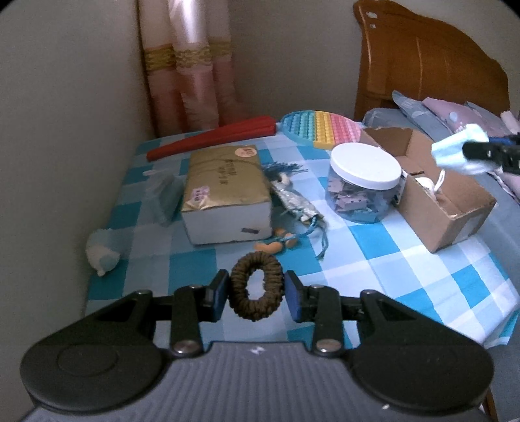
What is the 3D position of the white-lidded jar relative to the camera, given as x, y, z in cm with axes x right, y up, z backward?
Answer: 12.3, 5.0, -26.0
